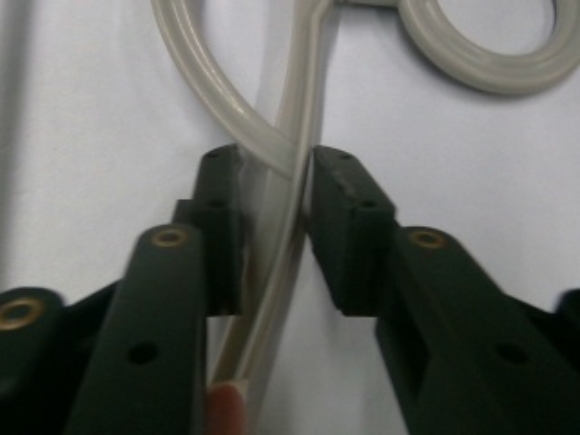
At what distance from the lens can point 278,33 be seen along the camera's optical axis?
12.3cm

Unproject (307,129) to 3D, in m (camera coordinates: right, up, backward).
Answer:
(0.004, 0.023, -0.105)

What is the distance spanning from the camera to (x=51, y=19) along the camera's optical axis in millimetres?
115

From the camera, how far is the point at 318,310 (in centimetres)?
10.5

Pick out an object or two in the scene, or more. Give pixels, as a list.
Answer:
- hanger (296, 109)

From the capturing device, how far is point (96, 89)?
0.11 metres

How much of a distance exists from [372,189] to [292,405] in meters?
0.06

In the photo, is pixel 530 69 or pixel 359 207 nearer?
pixel 359 207

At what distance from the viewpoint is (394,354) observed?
0.07m

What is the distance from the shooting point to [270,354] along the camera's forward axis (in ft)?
0.32

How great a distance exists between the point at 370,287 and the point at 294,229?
2.8 centimetres

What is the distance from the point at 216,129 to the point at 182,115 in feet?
0.04

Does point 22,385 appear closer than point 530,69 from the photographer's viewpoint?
Yes

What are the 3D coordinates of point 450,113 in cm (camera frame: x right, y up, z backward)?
(4.8, 3.1, -12.3)

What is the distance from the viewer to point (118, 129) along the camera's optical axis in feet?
0.36

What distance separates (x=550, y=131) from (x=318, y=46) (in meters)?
0.07

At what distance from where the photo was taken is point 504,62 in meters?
0.12
